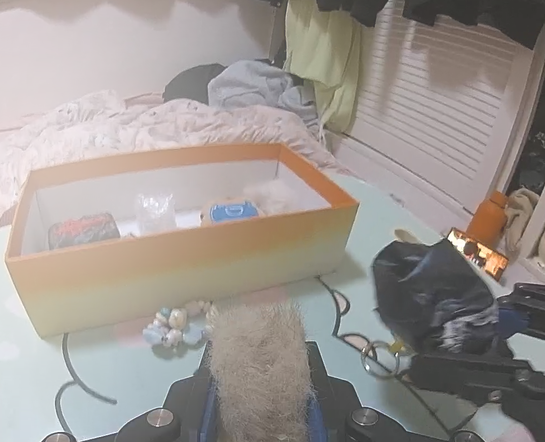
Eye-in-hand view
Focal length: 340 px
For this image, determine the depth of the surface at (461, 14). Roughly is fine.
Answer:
61 cm
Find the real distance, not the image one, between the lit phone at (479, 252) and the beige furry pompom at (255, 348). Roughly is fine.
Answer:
74 cm
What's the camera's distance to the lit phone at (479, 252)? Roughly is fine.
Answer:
66 cm
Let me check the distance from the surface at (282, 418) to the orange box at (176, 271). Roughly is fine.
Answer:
14 cm
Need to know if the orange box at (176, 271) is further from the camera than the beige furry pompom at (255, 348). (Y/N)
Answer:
Y
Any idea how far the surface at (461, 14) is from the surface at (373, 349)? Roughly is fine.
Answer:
80 cm
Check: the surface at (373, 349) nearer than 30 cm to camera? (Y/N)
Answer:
Y
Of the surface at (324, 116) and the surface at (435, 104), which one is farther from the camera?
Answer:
The surface at (324, 116)
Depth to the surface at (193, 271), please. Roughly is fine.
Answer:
21 cm
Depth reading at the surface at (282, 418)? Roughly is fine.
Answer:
8 cm
